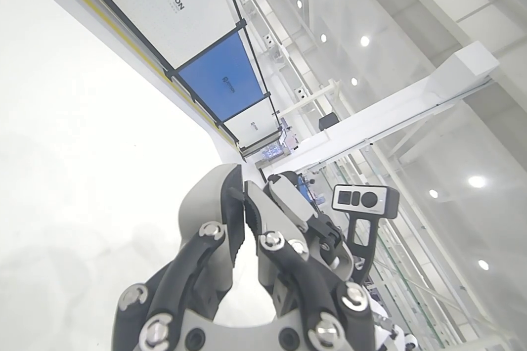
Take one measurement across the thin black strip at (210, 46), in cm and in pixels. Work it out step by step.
Real span ≈ 71.4 cm
Opposite edges: (178, 71), (245, 21)
Span in the image = √((245 - 178)² + (71 - 21)²) = 84 px
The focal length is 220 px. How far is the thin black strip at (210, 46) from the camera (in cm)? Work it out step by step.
Depth = focal length · real span / span in the image = 220 · 71.4 / 84 = 187.0 cm
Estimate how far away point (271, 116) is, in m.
3.093
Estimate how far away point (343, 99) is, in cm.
453.1
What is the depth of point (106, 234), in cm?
21.9
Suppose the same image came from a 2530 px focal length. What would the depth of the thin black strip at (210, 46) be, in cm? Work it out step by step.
Depth = focal length · real span / span in the image = 2530 · 71.4 / 84 = 2150.5 cm
